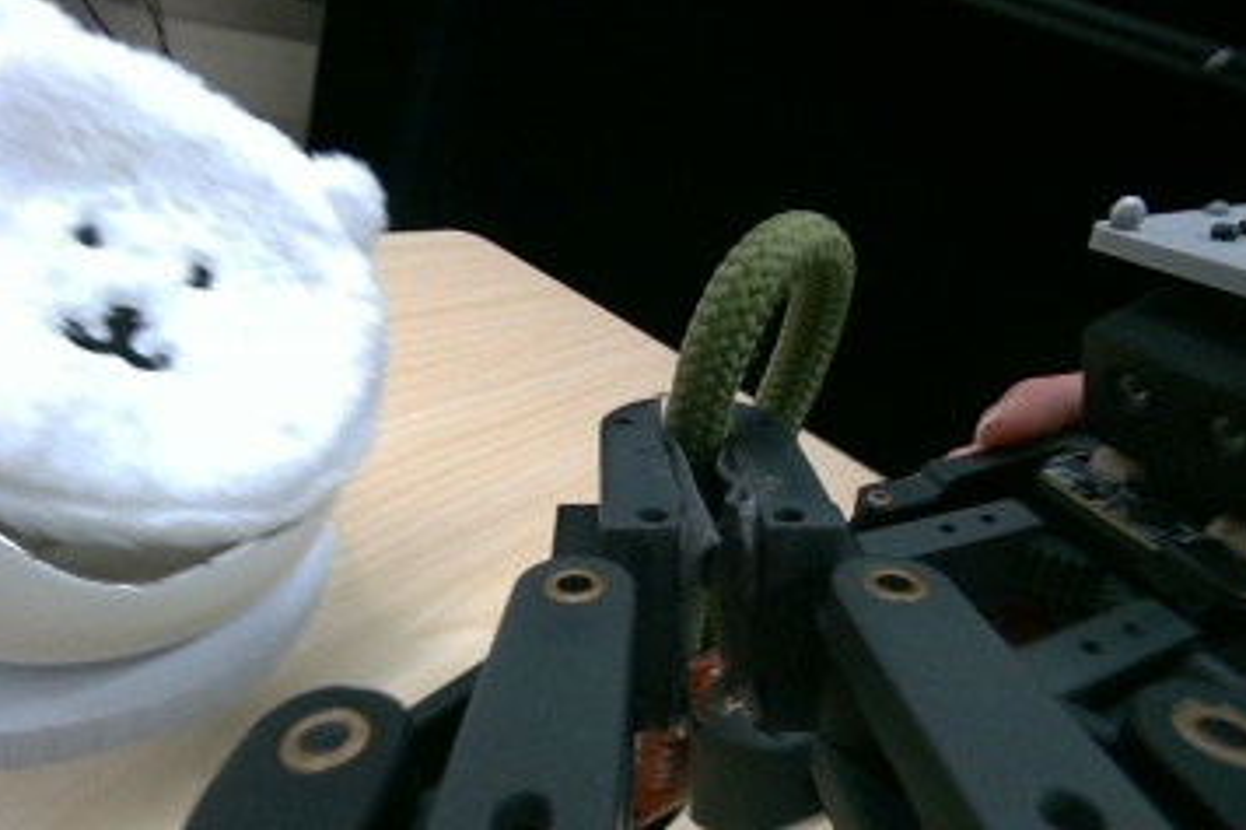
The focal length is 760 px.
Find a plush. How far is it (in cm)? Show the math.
Position in the image: (134, 299)
Opposite edges: (136, 50), (136, 548)
Size in the image = 548 − 50 = 498 px
Physical size ≈ 13.1 cm
Depth = focal length × physical size / size in the image = 760 × 13.1 / 498 = 20.0 cm
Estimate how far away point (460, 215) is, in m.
1.401
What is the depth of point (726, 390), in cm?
10.2
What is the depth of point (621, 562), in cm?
8.0
